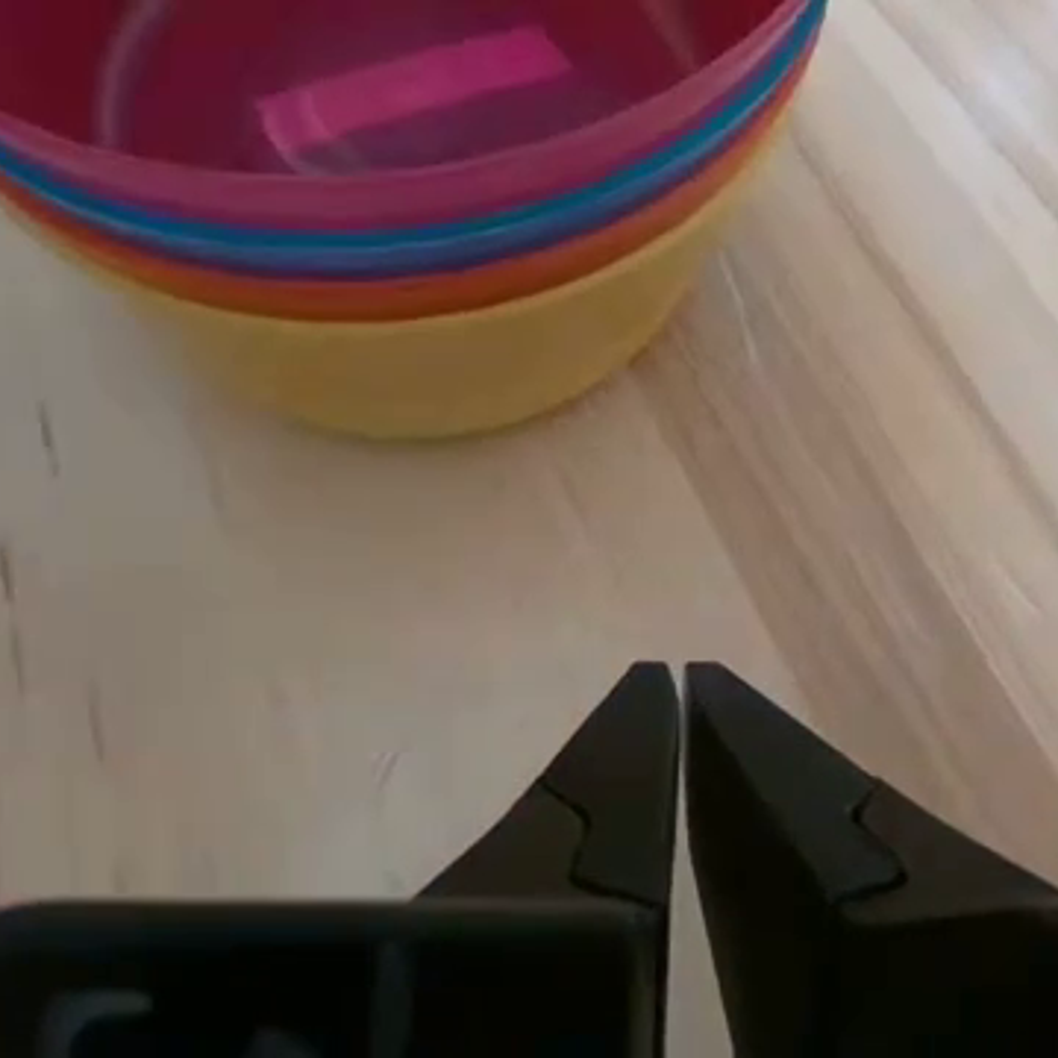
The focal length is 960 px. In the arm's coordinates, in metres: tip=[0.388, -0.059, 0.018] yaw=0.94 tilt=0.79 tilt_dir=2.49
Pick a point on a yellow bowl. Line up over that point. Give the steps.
Yellow bowl: pixel (439, 377)
Where the gripper would land: (669, 750)
Error right in the picture ≈ -0.031 m
Error up in the picture ≈ 0.041 m
Picture right, in the arm's axes = (cos(yaw), sin(yaw)) = (cos(0.94), sin(0.94)) = (0.590, 0.808)
Picture up, in the arm's axes = (-sin(yaw), cos(yaw)) = (-0.808, 0.590)
Move = error right × picture right + error up × picture up = -0.031 × (0.590, 0.808) + 0.041 × (-0.808, 0.590) = (-0.051, -0.001) m
New position = tip + move = (0.388, -0.059) + (-0.051, -0.001) = (0.337, -0.060) m
Length of the move = √((-0.051)² + (-0.001)²) = 0.051 m
Already lined up (within 0.02 m)? 0.051 ≥ 0.02, so no
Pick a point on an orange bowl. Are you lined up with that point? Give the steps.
Orange bowl: pixel (445, 292)
Where the gripper would land: (669, 750)
Error right in the picture ≈ -0.028 m
Error up in the picture ≈ 0.040 m
Picture right, in the arm's axes = (cos(yaw), sin(yaw)) = (cos(0.94), sin(0.94)) = (0.590, 0.808)
Picture up, in the arm's axes = (-sin(yaw), cos(yaw)) = (-0.808, 0.590)
Move = error right × picture right + error up × picture up = -0.028 × (0.590, 0.808) + 0.040 × (-0.808, 0.590) = (-0.049, 0.001) m
New position = tip + move = (0.388, -0.059) + (-0.049, 0.001) = (0.339, -0.058) m
Length of the move = √((-0.049)² + 0.001²) = 0.049 m
Lined up (within 0.02 m)? 0.049 ≥ 0.02, so no
